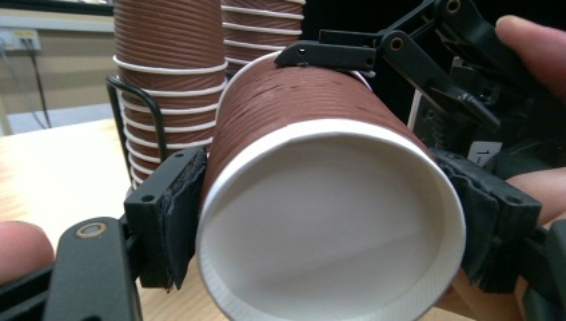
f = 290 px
* **measured depth of the spot at pixel (x=136, y=32):** 7.8 in.
* **camera depth of the spot at pixel (x=167, y=280):** 2.9 in.
* **distance camera to the spot at pixel (x=334, y=301):** 3.1 in.
* **the spot at pixel (x=183, y=15) depth estimate:** 7.7 in.
* **depth reading for the spot at pixel (x=135, y=34):** 7.8 in.
